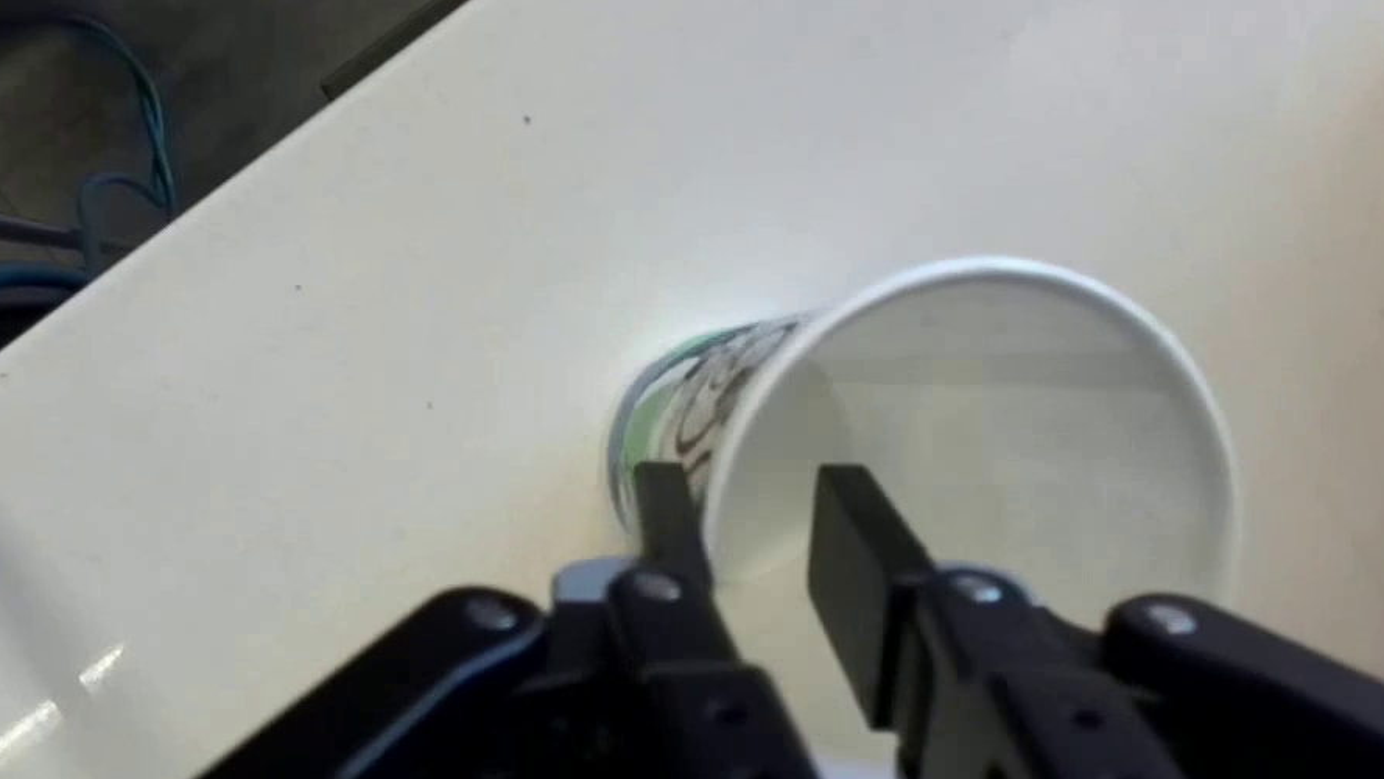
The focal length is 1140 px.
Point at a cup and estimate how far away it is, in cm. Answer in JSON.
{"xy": [987, 380], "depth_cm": 20.5}
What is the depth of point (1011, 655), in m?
0.113
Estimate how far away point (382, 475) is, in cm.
26.1
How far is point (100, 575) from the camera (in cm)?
25.4
